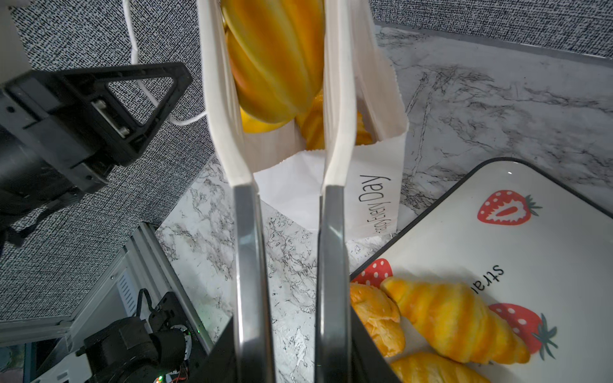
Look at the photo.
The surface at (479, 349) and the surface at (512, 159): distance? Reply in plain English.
~234 millimeters
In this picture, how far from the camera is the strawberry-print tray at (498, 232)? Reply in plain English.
289 millimeters.
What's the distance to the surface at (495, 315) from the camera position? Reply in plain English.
243 millimeters or so.
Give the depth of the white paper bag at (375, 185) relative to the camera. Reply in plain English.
Estimated at 160 millimeters.
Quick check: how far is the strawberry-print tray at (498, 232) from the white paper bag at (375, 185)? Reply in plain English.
I get 255 millimeters.
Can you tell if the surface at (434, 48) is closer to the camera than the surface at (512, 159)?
no
